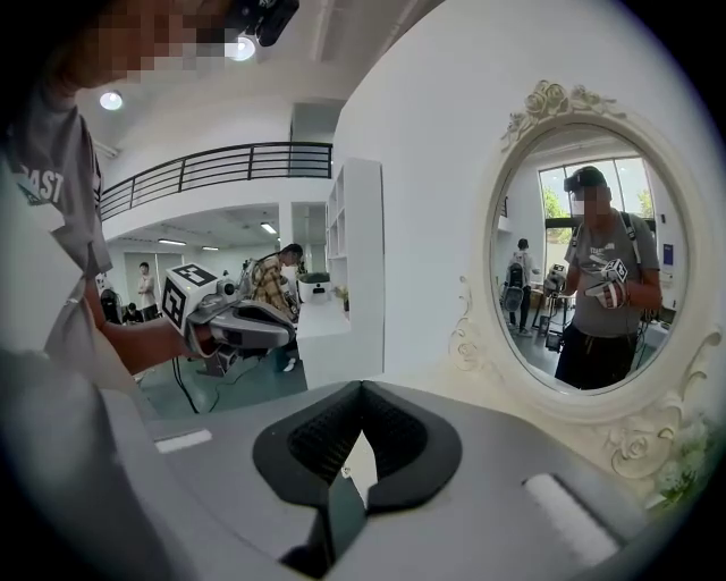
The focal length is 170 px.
Query: Which is farther out, the point at (433, 245) or the point at (242, 168)?
Result: the point at (242, 168)
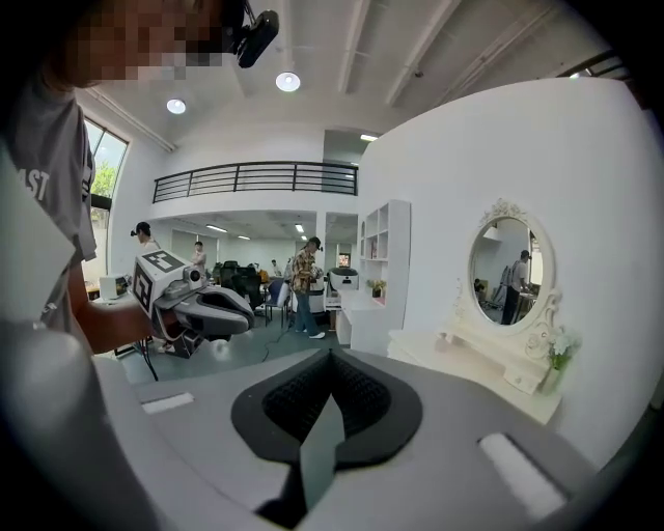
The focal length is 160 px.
Query: Which is farther out, the point at (278, 159) or the point at (280, 331)?
Result: the point at (278, 159)
